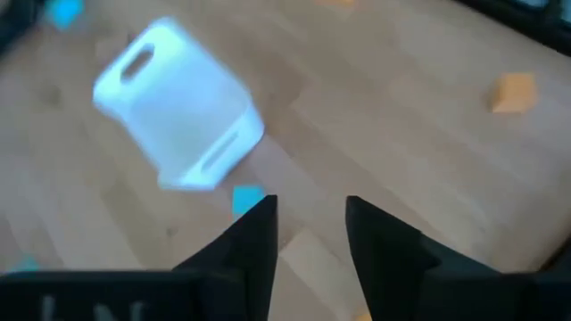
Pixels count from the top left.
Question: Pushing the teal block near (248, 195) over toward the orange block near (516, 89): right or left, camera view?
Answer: Right

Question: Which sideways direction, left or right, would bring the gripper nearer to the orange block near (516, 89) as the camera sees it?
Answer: Right

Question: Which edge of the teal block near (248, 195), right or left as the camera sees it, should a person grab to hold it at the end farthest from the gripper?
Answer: Left

